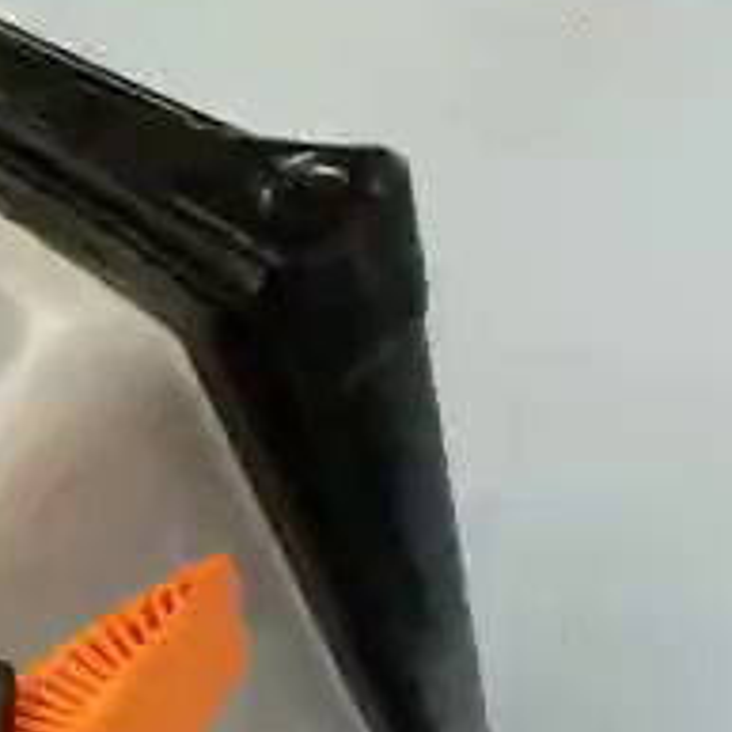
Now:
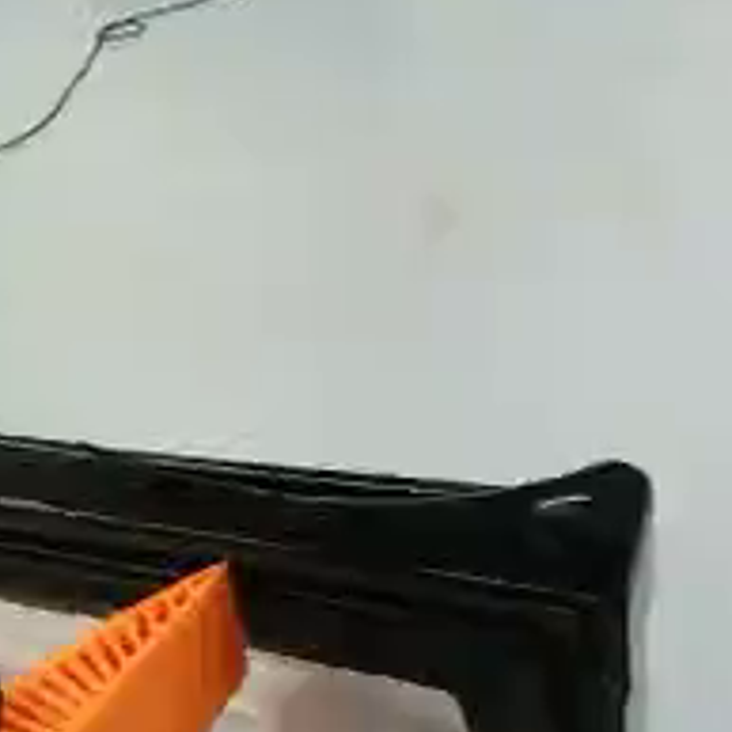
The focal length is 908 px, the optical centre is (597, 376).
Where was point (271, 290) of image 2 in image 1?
[398, 66]
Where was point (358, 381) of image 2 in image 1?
[459, 169]
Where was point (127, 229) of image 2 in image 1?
out of view
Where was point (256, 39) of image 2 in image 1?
out of view
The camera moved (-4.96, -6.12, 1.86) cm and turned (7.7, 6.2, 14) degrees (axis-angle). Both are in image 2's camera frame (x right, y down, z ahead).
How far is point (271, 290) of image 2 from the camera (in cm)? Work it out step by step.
Match in image 1: (398, 66)
Lens distortion: small
Without the rotation = (398, 66) rotated by (-7.7, -6.2, -14) degrees = (246, 256)
Shift in y = 256 - 290 = -34 px
Pixels from centre = 256 - 376 = -120 px
Depth = (focal length * move down - pixels from centre * move ahead) / shift = (908 * (-6.12) - (-120) * 1.86) / (-34) = (-5556.96 - (-223.2)) / (-34) = -5333.76 / (-34) = 156.9 cm
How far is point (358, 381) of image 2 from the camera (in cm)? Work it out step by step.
Match in image 1: (459, 169)
Lens distortion: small
Without the rotation = (459, 169) rotated by (-7.7, -6.2, -14) degrees = (329, 341)
Shift in y = 341 - 381 = -40 px
Pixels from centre = 341 - 376 = -35 px
Depth = (focal length * move down - pixels from centre * move ahead) / shift = (908 * (-6.12) - (-35) * 1.86) / (-40) = (-5556.96 - (-65.1)) / (-40) = -5491.86 / (-40) = 137.3 cm
